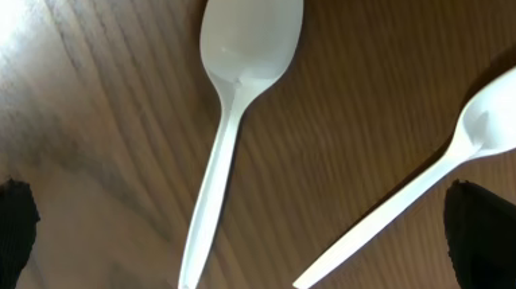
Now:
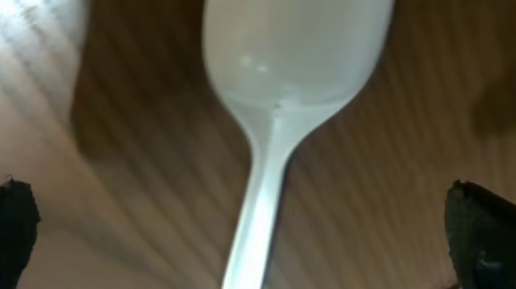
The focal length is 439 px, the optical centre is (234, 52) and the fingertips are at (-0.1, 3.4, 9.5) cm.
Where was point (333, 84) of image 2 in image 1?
[269, 67]
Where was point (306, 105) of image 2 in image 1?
[253, 81]
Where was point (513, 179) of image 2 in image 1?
[378, 141]
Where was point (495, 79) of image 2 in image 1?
[360, 74]
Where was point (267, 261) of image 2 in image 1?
[222, 202]
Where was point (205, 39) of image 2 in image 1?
[201, 36]
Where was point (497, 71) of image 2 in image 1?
[361, 69]
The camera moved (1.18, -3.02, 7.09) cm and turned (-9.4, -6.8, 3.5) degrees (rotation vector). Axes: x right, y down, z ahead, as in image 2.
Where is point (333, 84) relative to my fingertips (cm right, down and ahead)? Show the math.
Match in image 1: (269, 67)
Lens distortion: small
With the camera's turn undone = (269, 67) rotated by (9.4, 6.8, -3.5) degrees = (321, -10)
Shift in y = -10 - 84 = -94 px
Pixels from centre = -10 - 52 = -62 px
Depth = (focal length * move down - pixels from centre * move ahead) / shift = (439 * (-3.02) - (-62) * 7.09) / (-94) = (-1325.78 - (-439.58)) / (-94) = -886.2 / (-94) = 9.4 cm
Right of the camera = (x - centre x) * depth / focal length = (333 - 234) * 9.4 / 439 = 2.1 cm
Down from the camera = (y - centre y) * depth / focal length = (84 - 52) * 9.4 / 439 = 0.7 cm
Offset = (right, down, depth) - fingertips = (2.1, 0.7, 9.4) - (-0.1, 3.4, 9.5) = (2.2, -2.7, -0.1) cm
Between the fingers? no
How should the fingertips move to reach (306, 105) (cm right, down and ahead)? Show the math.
Match in image 1: (253, 81)
Lens distortion: small
With the camera's turn undone = (253, 81) rotated by (9.4, 6.8, -3.5) degrees = (305, 6)
Shift in y = 6 - 105 = -99 px
Pixels from centre = 6 - 52 = -46 px
Depth = (focal length * move down - pixels from centre * move ahead) / shift = (439 * (-3.02) - (-46) * 7.09) / (-99) = (-1325.78 - (-326.14)) / (-99) = -999.64 / (-99) = 10.1 cm
Right of the camera = (x - centre x) * depth / focal length = (306 - 234) * 10.1 / 439 = 1.7 cm
Down from the camera = (y - centre y) * depth / focal length = (105 - 52) * 10.1 / 439 = 1.2 cm
Offset = (right, down, depth) - fingertips = (1.7, 1.2, 10.1) - (-0.1, 3.4, 9.5) = (1.8, -2.2, 0.6) cm
Between the fingers? maybe
